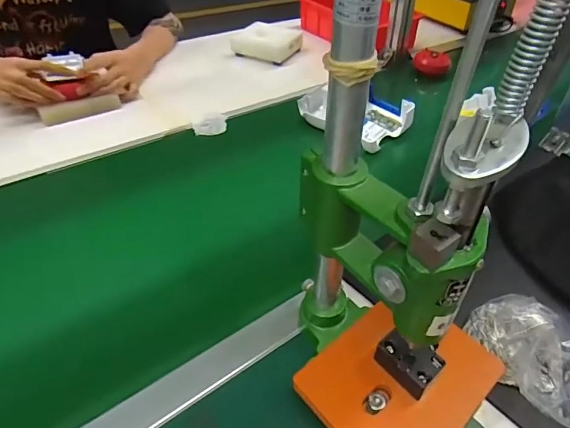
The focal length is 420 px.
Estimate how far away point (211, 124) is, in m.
0.749
